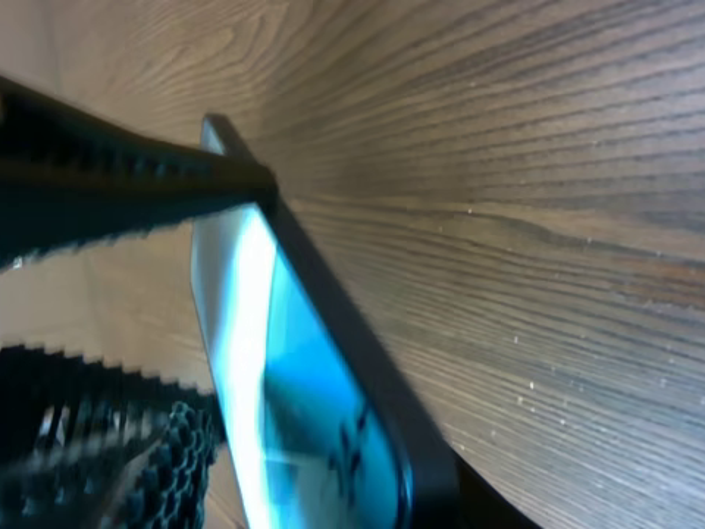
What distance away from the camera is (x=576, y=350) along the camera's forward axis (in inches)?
8.55

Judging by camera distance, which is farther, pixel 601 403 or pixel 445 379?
pixel 445 379

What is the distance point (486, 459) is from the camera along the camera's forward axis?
26.2 centimetres

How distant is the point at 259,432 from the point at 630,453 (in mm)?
179

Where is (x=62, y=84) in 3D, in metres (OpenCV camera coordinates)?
(-0.422, -0.263, 0.652)

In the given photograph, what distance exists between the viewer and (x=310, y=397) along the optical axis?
77 millimetres

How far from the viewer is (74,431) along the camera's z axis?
0.422 feet

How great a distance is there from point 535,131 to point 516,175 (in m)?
0.020

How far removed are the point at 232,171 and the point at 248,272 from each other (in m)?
0.024

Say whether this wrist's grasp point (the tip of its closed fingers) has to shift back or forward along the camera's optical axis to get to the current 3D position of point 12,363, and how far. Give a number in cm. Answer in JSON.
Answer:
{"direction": "forward", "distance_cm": 4.4}

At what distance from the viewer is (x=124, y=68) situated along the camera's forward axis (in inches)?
19.23

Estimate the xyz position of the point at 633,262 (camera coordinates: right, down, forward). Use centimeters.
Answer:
(10.9, -0.1, 19.5)

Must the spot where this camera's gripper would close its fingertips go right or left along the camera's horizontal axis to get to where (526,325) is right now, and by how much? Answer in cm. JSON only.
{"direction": "right", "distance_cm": 9.0}

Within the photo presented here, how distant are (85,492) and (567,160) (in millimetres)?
206

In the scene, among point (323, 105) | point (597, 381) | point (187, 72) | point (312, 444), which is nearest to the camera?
point (312, 444)

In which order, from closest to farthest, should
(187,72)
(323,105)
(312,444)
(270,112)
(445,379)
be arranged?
(312,444) < (445,379) < (323,105) < (270,112) < (187,72)

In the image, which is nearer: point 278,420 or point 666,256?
point 278,420

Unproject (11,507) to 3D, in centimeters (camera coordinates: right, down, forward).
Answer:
(-8.4, 6.0, 10.9)

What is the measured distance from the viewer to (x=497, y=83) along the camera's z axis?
0.217 metres

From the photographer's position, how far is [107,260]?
64.8cm

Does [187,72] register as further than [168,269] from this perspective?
No

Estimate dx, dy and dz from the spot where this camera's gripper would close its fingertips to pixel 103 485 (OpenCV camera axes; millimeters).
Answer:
(-56, 24, 25)

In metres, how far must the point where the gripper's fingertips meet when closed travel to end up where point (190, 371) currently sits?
0.464

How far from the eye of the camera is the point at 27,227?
0.073m

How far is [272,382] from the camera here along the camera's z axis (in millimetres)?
94

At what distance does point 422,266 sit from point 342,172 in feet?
0.254
